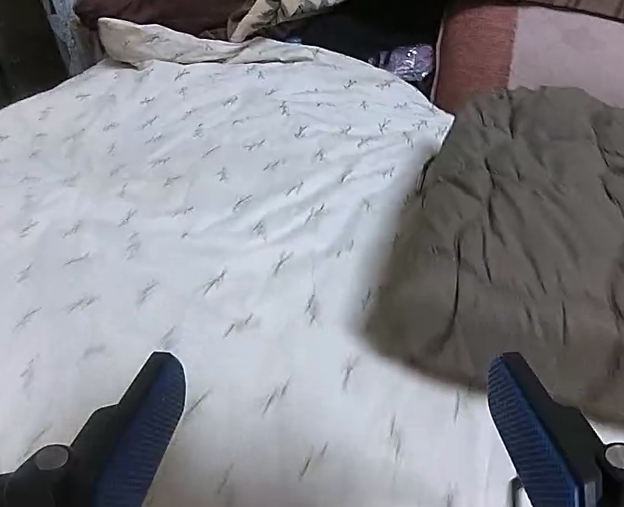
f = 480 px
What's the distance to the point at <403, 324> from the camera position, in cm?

approximately 27.1 centimeters

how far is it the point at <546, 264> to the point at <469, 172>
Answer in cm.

approximately 9.9 centimeters

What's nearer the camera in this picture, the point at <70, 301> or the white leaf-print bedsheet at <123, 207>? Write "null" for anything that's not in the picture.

the point at <70, 301>

